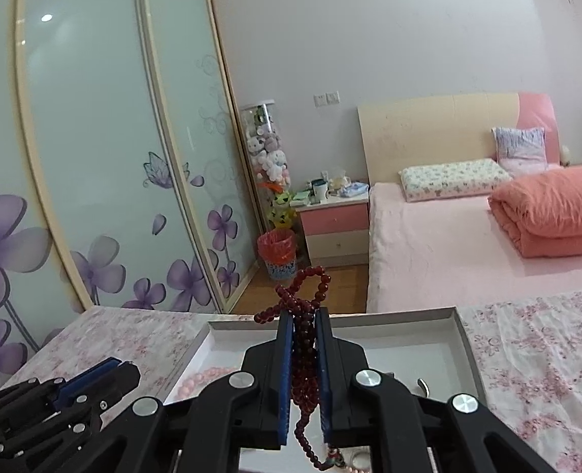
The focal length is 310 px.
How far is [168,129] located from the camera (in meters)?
1.447

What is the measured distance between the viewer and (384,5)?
1.659 metres

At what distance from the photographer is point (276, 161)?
6.863ft

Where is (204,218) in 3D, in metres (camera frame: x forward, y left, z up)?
(1.746, 0.495, 0.105)

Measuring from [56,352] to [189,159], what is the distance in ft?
4.474

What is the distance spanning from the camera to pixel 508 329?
301mm

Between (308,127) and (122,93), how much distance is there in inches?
51.87

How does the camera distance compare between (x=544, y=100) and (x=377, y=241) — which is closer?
(x=377, y=241)

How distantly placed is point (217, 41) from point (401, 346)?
2.383m

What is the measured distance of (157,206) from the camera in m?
1.406

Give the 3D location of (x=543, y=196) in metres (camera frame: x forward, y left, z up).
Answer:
(0.843, -0.897, 0.147)

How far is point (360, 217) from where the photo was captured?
6.288 feet

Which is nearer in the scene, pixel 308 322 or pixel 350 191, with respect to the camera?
pixel 308 322

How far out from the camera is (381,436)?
0.055 m

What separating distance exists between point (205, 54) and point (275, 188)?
1.091 metres

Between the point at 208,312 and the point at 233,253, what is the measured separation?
454 millimetres

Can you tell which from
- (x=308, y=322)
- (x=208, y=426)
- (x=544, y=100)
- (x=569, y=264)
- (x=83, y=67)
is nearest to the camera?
(x=208, y=426)

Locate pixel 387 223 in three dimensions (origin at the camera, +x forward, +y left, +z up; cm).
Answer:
(148.0, -46.8, 6.5)

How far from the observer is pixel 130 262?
1204 millimetres

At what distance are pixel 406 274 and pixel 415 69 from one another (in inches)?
60.63

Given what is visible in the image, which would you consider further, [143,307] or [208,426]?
[143,307]

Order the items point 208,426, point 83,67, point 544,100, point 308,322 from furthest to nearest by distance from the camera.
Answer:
point 544,100
point 83,67
point 308,322
point 208,426

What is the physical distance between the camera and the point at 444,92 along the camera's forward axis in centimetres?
179.5
